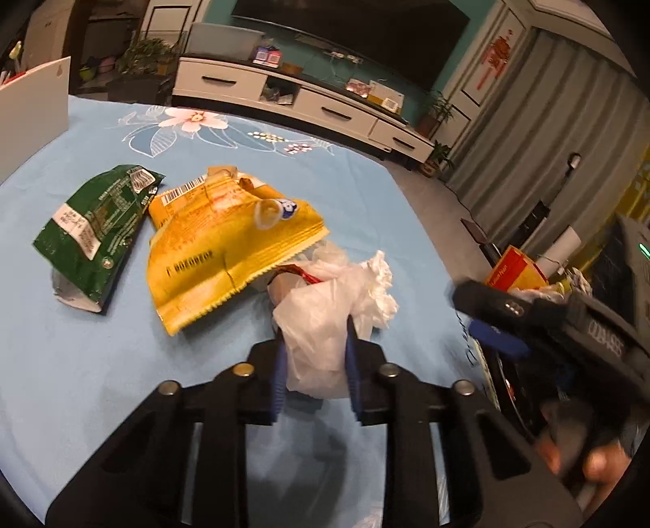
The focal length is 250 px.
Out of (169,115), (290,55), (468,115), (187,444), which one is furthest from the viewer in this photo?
(468,115)

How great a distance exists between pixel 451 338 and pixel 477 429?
0.622 feet

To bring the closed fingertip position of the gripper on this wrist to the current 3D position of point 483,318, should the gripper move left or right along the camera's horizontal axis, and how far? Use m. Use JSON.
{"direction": "right", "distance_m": 0.079}

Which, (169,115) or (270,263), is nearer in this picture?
(270,263)

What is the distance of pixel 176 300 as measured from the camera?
0.307ft

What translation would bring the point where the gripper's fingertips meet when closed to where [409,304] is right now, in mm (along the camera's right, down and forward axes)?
(88, 5, 88)

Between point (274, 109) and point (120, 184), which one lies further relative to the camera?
point (274, 109)

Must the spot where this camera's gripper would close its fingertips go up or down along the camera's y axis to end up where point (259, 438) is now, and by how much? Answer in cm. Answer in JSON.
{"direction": "down", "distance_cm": 5.9}

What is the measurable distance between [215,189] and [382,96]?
2.10m

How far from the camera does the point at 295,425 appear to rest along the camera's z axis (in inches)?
4.63

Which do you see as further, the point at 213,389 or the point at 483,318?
the point at 483,318

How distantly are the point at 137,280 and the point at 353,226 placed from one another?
0.21 m

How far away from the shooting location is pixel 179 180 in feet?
0.68

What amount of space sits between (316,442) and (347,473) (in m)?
0.03

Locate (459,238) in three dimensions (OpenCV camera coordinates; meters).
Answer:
(1.004, -0.162, 1.518)

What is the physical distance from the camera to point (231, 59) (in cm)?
112.5

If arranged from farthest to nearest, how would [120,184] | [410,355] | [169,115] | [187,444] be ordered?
[169,115], [410,355], [120,184], [187,444]

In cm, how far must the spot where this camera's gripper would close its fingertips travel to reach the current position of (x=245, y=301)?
5.4

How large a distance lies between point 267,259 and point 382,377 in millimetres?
76

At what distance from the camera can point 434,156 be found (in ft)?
6.75

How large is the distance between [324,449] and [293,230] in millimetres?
126

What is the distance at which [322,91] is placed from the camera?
4.516 feet

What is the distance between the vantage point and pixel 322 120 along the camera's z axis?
1535mm

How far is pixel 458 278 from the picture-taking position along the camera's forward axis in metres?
1.16

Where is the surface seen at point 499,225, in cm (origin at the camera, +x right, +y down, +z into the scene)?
(161.6, -31.7, 172.4)

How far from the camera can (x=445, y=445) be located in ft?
0.17

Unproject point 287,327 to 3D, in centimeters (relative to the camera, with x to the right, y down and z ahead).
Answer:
(-1.2, 2.8, 10.3)
